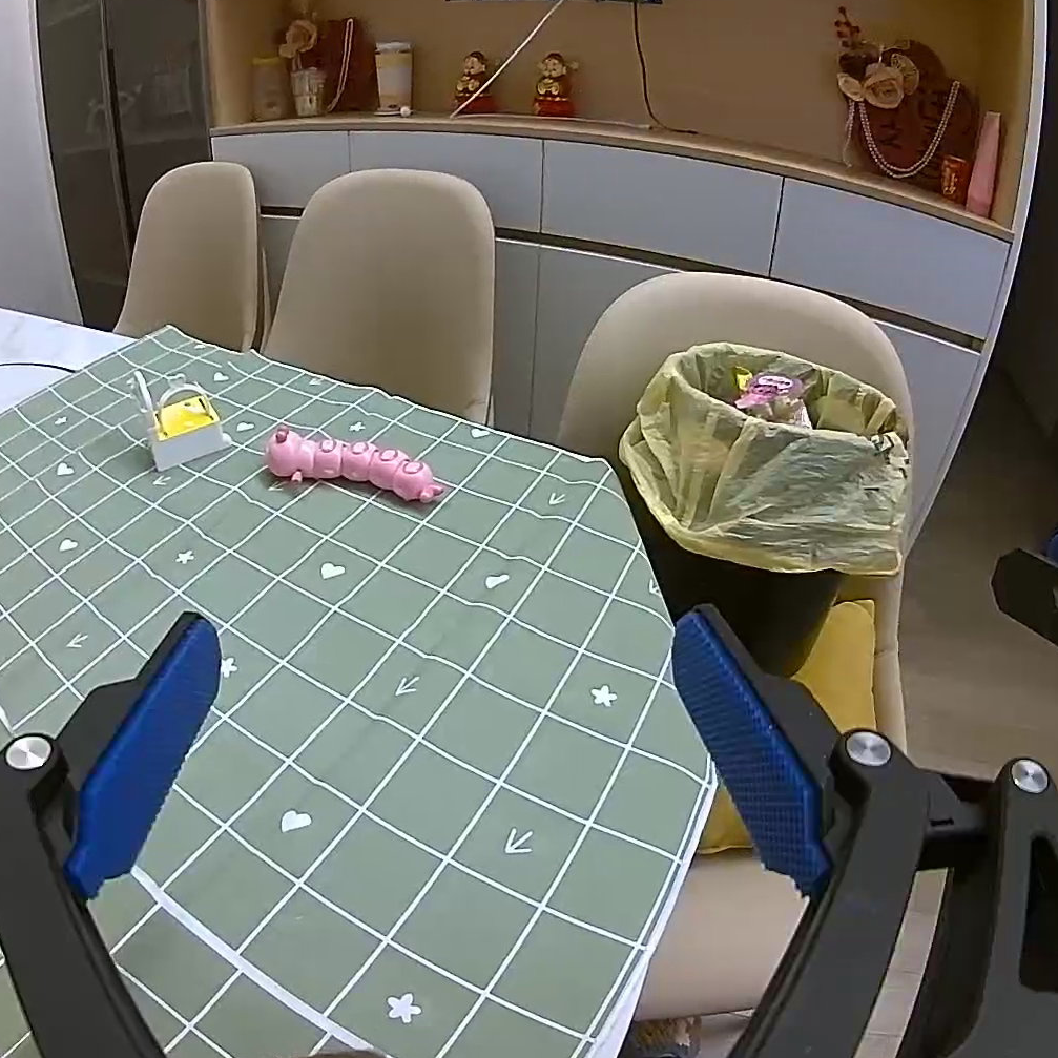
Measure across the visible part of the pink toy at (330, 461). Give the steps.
True size ≈ 13.9 cm
Edge pixels: (266, 449), (441, 484)
Size in pixels = √((441 − 266)² + (484 − 449)²) = 178 px
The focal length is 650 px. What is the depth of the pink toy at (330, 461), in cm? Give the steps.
Depth = focal length × true size / size in pixels = 650 × 13.9 / 178 = 50.8 cm
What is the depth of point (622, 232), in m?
1.053
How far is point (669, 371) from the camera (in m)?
0.514
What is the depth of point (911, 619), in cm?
128.7
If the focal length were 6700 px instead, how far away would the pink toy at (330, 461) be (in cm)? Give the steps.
Depth = focal length × true size / size in pixels = 6700 × 13.9 / 178 = 523.2 cm
